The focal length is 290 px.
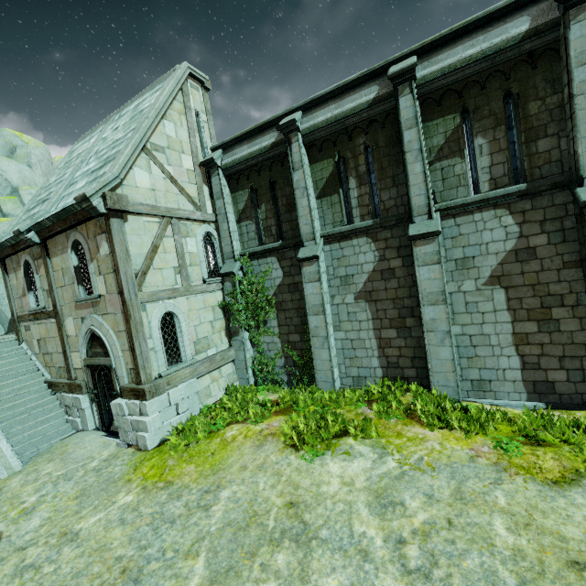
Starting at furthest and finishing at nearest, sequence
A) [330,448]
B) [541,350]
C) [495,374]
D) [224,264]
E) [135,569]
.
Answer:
[224,264] → [495,374] → [541,350] → [330,448] → [135,569]

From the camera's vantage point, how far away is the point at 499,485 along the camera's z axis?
5.00 m

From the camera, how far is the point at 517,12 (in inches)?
285

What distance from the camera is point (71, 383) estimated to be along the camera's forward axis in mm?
10664

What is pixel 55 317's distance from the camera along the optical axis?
10.9m

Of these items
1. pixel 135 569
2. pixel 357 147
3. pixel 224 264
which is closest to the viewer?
pixel 135 569

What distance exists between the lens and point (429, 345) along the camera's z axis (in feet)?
27.8

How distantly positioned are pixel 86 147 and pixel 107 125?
1438 mm

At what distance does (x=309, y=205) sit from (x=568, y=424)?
28.6ft

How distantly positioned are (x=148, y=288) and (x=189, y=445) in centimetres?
490

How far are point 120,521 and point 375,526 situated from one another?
5227 millimetres

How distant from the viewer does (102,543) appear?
564cm

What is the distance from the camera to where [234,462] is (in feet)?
24.1

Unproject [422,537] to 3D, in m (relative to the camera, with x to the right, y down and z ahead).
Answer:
(1.98, 3.73, 4.48)

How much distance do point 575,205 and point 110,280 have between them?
12737mm

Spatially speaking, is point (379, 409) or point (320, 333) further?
point (320, 333)

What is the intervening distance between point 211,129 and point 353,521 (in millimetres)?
14314

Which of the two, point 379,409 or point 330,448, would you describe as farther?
point 379,409

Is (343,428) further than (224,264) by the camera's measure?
No

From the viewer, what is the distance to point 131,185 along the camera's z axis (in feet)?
30.5

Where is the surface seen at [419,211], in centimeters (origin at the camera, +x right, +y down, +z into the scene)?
(370, -237, 855)

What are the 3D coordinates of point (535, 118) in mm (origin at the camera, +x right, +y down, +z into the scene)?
(6106, -4397, 7387)

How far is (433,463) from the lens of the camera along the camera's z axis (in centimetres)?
579
